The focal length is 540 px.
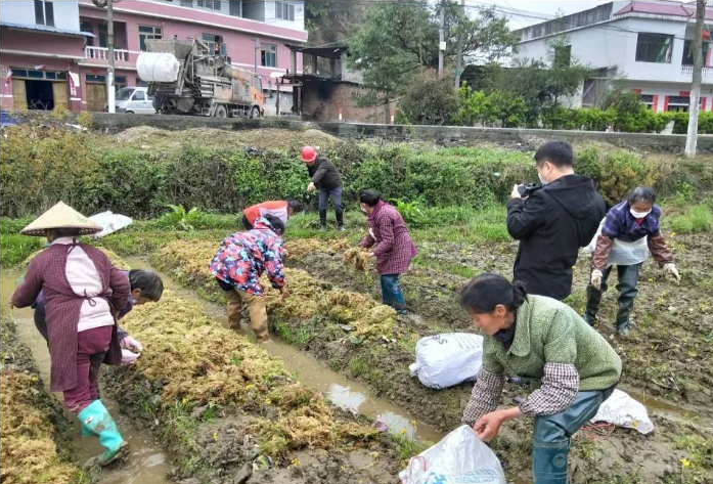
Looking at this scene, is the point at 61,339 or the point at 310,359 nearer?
the point at 61,339

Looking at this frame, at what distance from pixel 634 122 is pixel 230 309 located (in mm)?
20057

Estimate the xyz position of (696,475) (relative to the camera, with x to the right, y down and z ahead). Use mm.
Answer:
(2128, 1462, 3396)

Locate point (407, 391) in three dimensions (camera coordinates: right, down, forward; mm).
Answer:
(440, 1285, 4662)

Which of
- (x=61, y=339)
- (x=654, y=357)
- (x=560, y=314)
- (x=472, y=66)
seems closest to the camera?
(x=560, y=314)

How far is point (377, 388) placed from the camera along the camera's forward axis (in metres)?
4.89

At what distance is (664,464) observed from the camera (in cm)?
350

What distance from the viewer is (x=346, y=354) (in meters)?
5.38

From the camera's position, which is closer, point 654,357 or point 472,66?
point 654,357

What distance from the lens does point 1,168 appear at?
1000 cm

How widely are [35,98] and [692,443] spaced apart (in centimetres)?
3206

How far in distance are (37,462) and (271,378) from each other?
1758 millimetres

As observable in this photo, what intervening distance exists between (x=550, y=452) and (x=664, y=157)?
1621 cm

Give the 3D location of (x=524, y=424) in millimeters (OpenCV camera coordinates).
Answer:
(1239, 1344, 4001)

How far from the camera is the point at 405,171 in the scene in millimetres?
12519

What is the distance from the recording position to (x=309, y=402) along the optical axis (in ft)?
13.3

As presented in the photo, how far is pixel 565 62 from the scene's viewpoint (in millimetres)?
25422

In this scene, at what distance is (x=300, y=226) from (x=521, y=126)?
12.4 m

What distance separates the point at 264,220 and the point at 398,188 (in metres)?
7.03

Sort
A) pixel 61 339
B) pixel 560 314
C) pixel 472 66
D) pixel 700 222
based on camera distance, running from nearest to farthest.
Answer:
pixel 560 314 → pixel 61 339 → pixel 700 222 → pixel 472 66

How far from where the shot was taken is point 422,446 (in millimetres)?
3929

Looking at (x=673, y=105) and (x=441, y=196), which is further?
(x=673, y=105)

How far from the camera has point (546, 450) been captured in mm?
2551
